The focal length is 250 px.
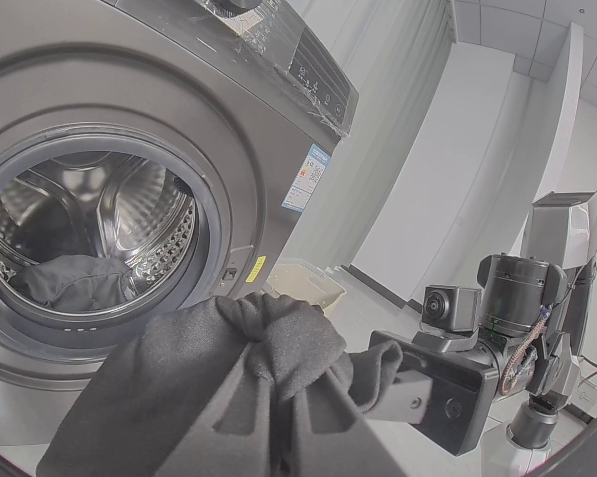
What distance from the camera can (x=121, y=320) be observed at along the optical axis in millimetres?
341

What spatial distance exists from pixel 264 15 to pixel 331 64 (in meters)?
0.136

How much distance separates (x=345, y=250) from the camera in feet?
7.743

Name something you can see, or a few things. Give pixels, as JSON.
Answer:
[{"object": "garment", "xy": [198, 359]}]

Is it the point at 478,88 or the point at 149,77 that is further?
the point at 478,88

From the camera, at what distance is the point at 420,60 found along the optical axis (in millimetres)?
1670

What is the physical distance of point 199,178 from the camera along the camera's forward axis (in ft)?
0.861

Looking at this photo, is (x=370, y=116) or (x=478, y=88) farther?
(x=478, y=88)

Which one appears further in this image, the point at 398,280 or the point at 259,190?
the point at 398,280

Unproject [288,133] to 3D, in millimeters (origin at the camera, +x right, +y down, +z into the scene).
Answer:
(-12, -140, 315)

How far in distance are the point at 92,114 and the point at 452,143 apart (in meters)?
2.823

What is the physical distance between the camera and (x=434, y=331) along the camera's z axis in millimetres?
159

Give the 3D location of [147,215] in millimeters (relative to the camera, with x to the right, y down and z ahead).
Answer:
(-359, -49, 530)

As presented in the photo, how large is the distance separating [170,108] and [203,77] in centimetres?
4.5

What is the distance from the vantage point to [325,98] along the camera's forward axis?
1.053 feet

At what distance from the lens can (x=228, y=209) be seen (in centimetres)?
32.9

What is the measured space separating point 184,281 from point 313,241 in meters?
1.461

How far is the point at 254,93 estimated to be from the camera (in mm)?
244
